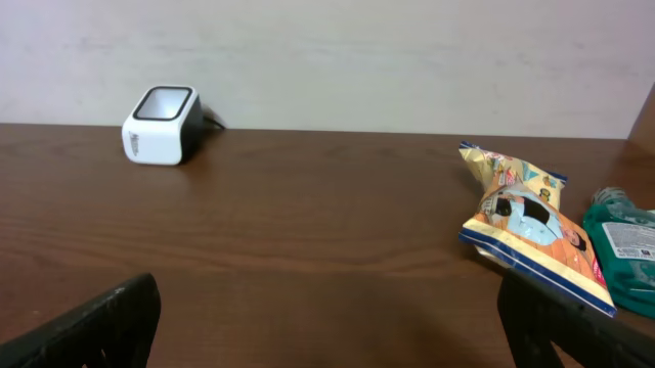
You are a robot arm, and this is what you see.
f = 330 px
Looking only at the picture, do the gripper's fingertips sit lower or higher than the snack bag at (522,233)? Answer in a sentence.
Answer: In the picture, the gripper's fingertips appear lower than the snack bag at (522,233).
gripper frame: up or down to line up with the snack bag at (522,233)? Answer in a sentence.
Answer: For pointing at the snack bag at (522,233), the required vertical shift in the gripper frame is down.
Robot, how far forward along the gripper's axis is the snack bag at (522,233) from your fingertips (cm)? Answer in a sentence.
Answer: The remaining forward travel before the fingers are even with the snack bag at (522,233) is 16.5cm.
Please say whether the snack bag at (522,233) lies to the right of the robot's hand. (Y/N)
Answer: Y.
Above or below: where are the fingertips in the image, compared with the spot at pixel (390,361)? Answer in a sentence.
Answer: In the image, the fingertips are above the spot at pixel (390,361).
